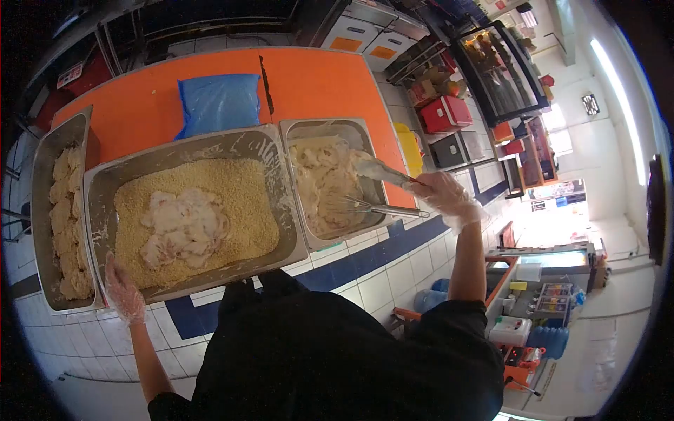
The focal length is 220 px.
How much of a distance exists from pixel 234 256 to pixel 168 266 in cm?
17.6

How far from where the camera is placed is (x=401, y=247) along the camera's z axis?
1691 millimetres

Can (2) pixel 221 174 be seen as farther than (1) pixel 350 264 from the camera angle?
No

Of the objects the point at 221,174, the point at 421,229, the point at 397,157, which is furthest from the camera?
the point at 421,229

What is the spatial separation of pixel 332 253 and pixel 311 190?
0.92m

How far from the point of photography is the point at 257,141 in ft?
1.58

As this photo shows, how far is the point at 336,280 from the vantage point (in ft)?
4.65

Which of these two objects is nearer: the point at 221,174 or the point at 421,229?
the point at 221,174

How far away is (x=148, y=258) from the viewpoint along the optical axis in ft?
1.15

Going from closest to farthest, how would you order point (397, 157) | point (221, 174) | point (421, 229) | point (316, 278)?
point (221, 174), point (397, 157), point (316, 278), point (421, 229)

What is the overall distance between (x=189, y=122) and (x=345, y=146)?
0.46m

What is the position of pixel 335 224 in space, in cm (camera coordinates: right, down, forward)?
(1.1, 4.0, 60.3)

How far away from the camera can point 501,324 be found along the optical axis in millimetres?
1034

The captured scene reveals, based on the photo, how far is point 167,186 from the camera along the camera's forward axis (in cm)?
42.1

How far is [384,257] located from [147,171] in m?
1.56

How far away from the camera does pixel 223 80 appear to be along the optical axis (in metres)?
0.48

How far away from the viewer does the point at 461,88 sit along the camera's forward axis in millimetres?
1563

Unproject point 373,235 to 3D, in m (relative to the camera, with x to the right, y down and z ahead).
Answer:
(0.315, 0.188, 1.589)

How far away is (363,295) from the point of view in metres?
1.46

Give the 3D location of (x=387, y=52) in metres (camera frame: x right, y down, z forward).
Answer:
(0.459, -1.283, 1.382)

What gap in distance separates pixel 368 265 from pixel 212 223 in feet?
4.17

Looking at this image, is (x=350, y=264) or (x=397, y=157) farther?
(x=350, y=264)

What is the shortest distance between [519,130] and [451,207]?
164.0 cm
